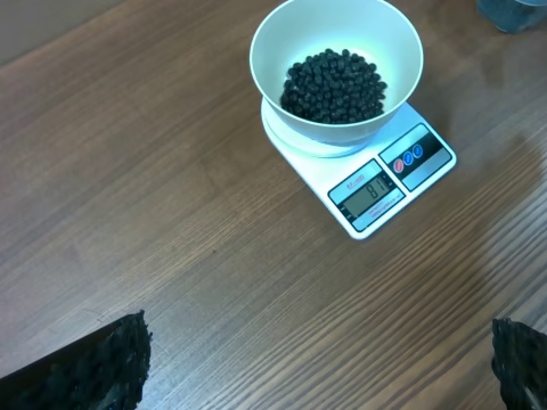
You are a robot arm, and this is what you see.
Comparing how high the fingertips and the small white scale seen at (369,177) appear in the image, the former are lower.
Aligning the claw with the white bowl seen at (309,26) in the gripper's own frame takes 0.8 inches to the left and 2.8 inches up.
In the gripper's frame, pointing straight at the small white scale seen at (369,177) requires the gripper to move down.
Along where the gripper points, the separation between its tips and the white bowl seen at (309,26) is 14.7 inches.
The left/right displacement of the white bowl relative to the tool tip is 0.8 inches to the left.
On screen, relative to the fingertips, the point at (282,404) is lower.
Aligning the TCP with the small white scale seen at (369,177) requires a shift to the right.
